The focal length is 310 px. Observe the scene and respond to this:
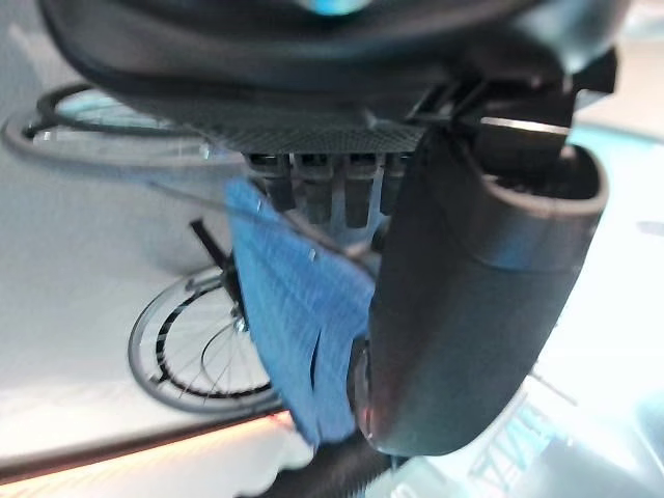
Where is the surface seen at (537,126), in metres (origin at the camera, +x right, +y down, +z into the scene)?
(0.028, -0.020, 0.047)

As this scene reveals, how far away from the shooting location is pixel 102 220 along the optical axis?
0.64 meters

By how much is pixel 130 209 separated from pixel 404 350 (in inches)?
29.92

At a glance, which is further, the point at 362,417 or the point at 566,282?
the point at 362,417

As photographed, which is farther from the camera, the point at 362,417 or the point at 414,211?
the point at 362,417

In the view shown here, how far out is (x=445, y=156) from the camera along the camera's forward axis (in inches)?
2.07

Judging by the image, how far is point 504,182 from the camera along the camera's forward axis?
0.173 ft

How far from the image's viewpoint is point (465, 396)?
0.224 feet

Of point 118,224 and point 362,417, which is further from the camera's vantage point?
point 118,224

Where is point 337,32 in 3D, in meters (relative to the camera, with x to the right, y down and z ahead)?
(-0.002, -0.031, 0.043)

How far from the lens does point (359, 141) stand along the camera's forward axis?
70mm

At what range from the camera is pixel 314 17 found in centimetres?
4.2

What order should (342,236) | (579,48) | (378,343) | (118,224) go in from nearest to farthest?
(579,48) → (378,343) → (342,236) → (118,224)

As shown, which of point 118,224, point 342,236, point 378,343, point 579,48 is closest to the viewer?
point 579,48

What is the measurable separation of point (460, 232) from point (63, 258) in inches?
32.96

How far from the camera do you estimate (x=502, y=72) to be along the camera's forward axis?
0.159 ft

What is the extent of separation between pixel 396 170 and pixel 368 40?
2.83 inches

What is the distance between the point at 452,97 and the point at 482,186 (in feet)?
0.05

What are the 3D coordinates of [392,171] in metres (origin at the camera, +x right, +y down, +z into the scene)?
(0.016, -0.032, 0.116)

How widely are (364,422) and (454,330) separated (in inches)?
1.75

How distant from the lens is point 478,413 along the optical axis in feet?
0.24

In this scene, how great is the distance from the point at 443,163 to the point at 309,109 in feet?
0.08

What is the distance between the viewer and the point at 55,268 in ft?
2.08
